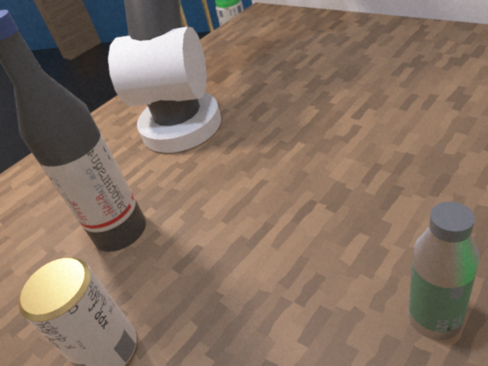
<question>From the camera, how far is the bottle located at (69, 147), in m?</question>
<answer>0.460 meters</answer>
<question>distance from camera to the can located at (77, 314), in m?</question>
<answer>0.372 meters</answer>
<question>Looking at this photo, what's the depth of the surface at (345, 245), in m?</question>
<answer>0.499 meters</answer>
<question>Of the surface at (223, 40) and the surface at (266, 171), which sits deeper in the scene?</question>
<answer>the surface at (223, 40)</answer>
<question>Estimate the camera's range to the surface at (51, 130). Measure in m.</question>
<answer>0.444 meters</answer>
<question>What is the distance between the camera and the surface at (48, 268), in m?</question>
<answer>0.399 meters</answer>
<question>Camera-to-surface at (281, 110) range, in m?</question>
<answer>0.732 meters</answer>
